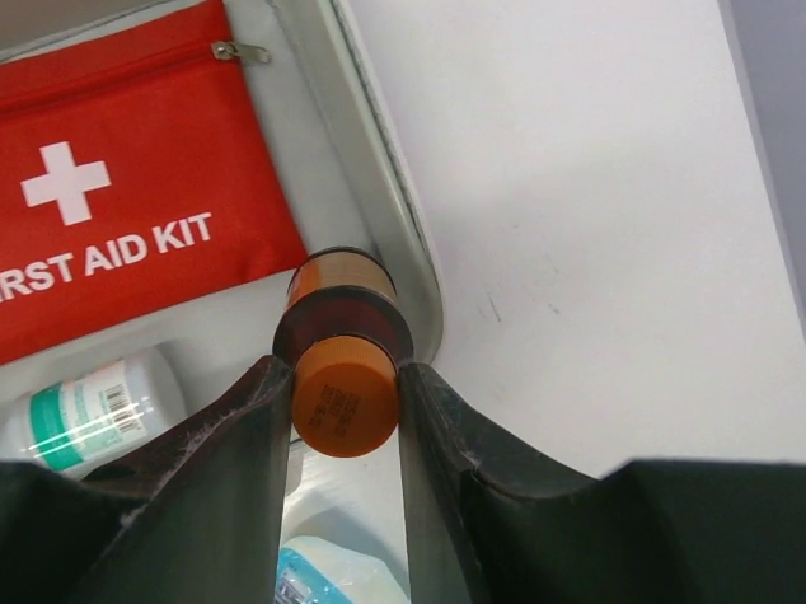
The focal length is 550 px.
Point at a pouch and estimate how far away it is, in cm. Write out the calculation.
Location: (56, 177)
Edges: (29, 58), (120, 322)
Size in the image = √((120 − 29)² + (322 − 58)²) = 279 px
Real size ≈ 12.9 cm
Distance from the camera = focal length × real size ÷ size in the image = 550 × 12.9 ÷ 279 = 25.4 cm
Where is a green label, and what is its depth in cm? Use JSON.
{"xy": [56, 450], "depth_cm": 23.3}
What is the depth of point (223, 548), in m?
0.07
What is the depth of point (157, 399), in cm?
24.6
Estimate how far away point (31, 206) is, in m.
0.25
